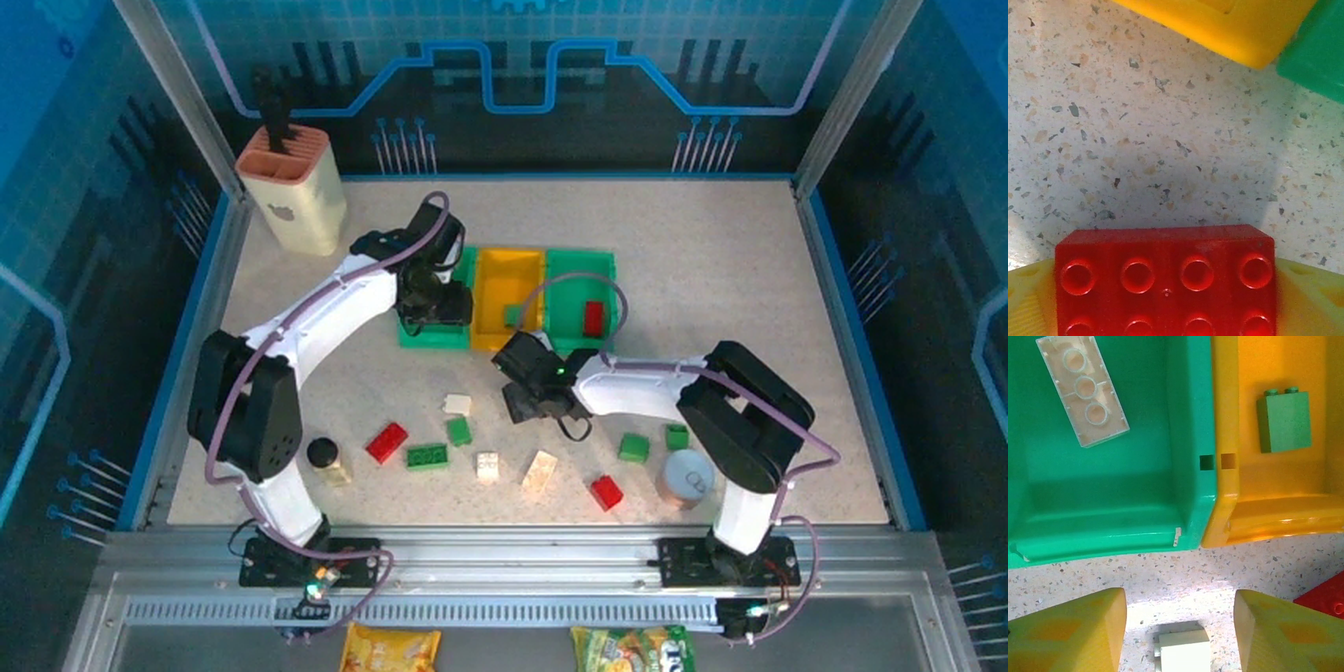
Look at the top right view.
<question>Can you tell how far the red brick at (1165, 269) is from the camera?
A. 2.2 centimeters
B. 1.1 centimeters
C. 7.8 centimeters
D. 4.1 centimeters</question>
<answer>C</answer>
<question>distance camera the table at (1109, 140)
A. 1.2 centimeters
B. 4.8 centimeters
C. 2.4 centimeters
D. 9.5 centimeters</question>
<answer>D</answer>
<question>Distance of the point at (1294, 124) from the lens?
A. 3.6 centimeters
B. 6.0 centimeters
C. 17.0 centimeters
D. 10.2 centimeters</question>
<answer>D</answer>
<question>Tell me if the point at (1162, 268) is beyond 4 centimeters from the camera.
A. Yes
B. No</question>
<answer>A</answer>
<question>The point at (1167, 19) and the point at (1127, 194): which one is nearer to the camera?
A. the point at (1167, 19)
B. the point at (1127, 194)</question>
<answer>A</answer>
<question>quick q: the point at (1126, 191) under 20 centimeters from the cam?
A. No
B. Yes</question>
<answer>B</answer>
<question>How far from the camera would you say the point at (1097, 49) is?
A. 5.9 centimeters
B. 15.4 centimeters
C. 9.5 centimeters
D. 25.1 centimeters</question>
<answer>C</answer>
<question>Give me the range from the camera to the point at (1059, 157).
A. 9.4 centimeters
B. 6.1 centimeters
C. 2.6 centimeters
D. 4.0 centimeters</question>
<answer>A</answer>
